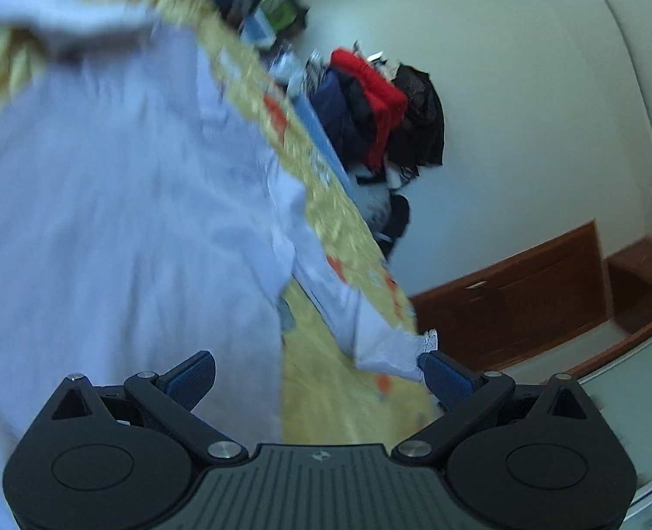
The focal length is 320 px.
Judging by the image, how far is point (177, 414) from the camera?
6.9 centimetres

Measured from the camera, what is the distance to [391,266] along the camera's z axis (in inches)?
92.22

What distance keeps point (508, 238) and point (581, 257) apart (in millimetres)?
685

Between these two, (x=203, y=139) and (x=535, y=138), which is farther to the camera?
(x=535, y=138)

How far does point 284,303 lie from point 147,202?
0.564 ft

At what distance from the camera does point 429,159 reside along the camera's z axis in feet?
6.568

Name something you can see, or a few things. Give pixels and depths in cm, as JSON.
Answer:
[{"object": "pale lavender-white small garment", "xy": [121, 196], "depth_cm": 17.3}, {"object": "brown wooden cabinet", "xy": [519, 300], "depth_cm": 217.0}, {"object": "yellow patterned bedsheet", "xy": [346, 391], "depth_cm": 38.0}]

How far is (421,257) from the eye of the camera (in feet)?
7.505

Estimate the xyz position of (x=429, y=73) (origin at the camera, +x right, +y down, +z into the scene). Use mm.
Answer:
(728, -1348, 1925)

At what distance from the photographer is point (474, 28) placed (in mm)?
1741

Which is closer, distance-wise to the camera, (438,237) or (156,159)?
(156,159)

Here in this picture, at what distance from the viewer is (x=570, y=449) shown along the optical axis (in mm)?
47

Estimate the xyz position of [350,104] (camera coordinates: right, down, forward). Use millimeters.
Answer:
(121, -781, 1445)

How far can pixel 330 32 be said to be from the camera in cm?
202.2

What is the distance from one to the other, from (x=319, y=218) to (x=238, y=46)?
1.204 feet

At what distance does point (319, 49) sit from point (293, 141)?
2.038 metres

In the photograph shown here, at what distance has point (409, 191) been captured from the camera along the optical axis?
219.3 centimetres

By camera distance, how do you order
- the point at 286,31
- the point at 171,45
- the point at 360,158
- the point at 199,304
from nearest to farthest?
the point at 199,304 → the point at 171,45 → the point at 360,158 → the point at 286,31
